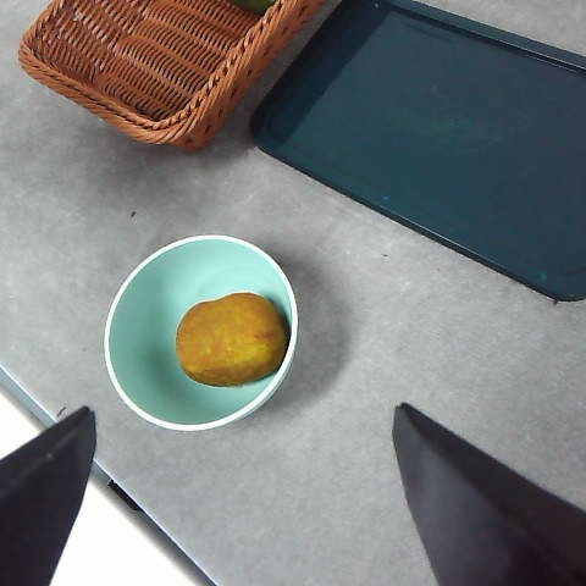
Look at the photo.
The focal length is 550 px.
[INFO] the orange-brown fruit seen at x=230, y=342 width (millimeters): 68
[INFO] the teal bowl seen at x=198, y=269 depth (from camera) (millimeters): 371
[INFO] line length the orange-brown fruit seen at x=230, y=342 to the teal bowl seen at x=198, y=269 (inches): 3
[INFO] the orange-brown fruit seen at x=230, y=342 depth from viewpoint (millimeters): 325
